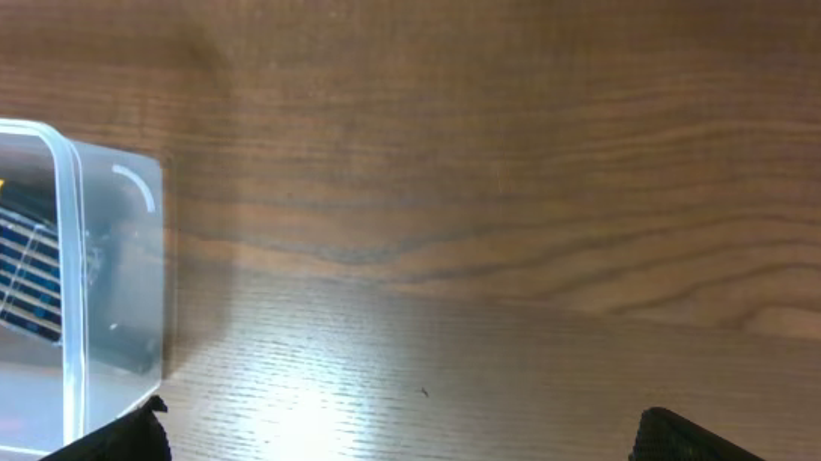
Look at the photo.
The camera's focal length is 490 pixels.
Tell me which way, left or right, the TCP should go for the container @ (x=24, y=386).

Left, I think.

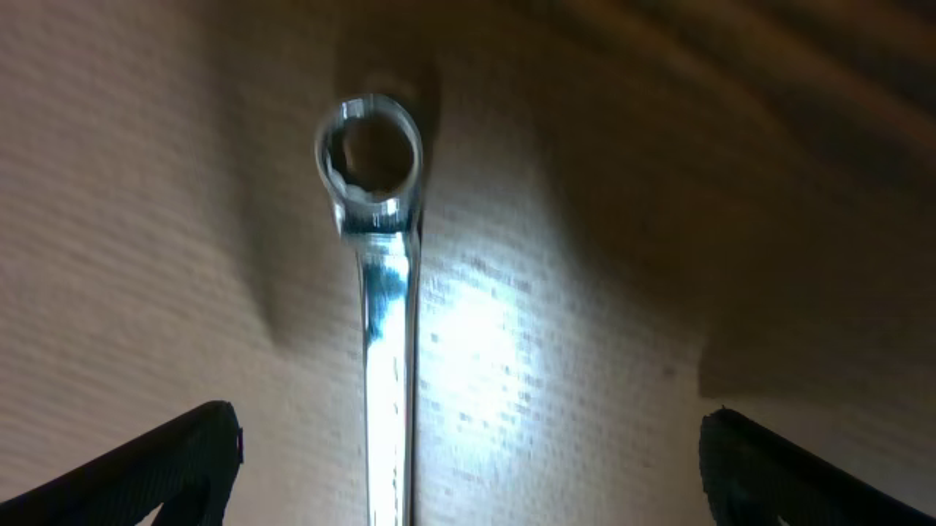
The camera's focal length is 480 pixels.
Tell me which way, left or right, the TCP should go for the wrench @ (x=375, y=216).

Left, I think.

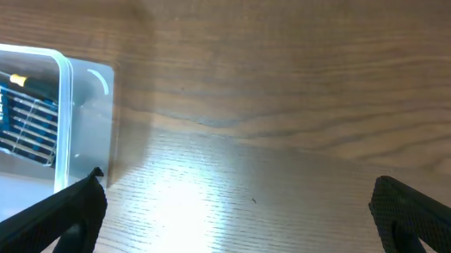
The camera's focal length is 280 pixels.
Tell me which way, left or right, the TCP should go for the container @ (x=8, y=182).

Left, I think.

